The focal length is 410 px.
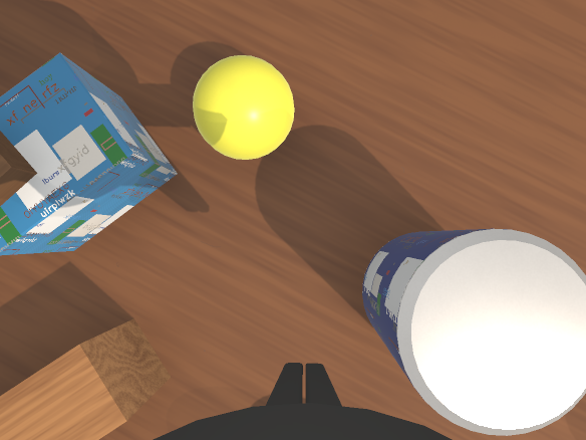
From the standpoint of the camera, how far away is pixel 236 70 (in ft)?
0.68

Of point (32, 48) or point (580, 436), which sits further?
point (32, 48)

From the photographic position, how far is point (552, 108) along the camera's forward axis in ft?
0.82

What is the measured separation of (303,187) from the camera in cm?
25.6

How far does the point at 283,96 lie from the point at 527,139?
0.516 ft

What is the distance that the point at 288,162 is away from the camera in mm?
257

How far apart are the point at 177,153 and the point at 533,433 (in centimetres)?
28.1

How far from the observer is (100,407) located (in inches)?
7.71

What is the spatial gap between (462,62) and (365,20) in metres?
0.07

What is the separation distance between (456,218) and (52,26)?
0.943ft

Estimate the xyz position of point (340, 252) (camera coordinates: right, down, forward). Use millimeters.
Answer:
(30, 21, 254)

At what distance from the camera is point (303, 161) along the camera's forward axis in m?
0.26

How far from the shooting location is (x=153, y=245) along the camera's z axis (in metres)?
0.26

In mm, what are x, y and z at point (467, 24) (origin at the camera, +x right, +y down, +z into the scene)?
(111, -124, 256)

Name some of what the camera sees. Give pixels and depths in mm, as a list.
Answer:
- ball (243,106): 203 mm
- can (487,325): 141 mm
- box (69,161): 196 mm
- block (73,399): 197 mm

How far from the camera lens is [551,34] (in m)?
0.25
